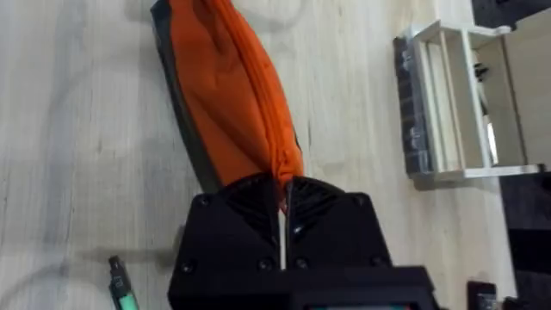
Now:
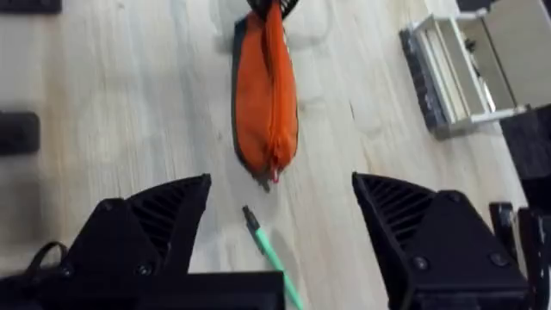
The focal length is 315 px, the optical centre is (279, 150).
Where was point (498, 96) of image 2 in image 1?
[504, 146]
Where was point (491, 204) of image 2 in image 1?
[469, 283]
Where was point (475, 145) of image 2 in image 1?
[464, 203]
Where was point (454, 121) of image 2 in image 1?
[442, 170]
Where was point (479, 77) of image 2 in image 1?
[484, 115]
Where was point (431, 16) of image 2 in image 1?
[438, 24]
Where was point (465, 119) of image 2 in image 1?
[457, 171]
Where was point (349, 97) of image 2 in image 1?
[308, 115]
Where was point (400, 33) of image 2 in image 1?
[395, 40]
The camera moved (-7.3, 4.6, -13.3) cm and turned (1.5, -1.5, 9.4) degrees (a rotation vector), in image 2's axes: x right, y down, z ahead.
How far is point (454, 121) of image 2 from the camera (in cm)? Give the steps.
Match in image 1: (442, 170)
Lens distortion: small
Corrected for the turn = (442, 170) rotated by (-1.5, 1.5, -9.4) degrees = (455, 151)
Parallax in y = 151 − 121 = 30 px
Pixels from centre = 151 − 150 = 1 px
Depth = (focal length × move down − pixels from centre × move ahead) ÷ parallax = (315 × 4.6 − 1 × (-13.3)) ÷ 30 = (1449 − (-13.3)) ÷ 30 = 1462.3 ÷ 30 = 48.7 cm
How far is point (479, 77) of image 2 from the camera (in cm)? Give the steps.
Match in image 1: (484, 115)
Lens distortion: small
Corrected for the turn = (484, 115) rotated by (-1.5, 1.5, -9.4) degrees = (487, 89)
Parallax in y = 89 − 77 = 12 px
Pixels from centre = 89 − 150 = -61 px
Depth = (focal length × move down − pixels from centre × move ahead) ÷ parallax = (315 × 4.6 − (-61) × (-13.3)) ÷ 12 = (1449 − 811.3) ÷ 12 = 637.7 ÷ 12 = 53.1 cm
